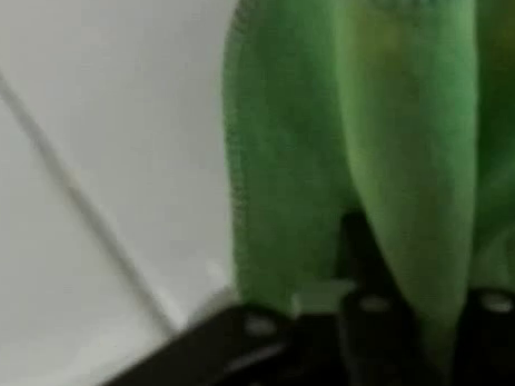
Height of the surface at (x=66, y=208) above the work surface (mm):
0
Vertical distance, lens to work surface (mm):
161
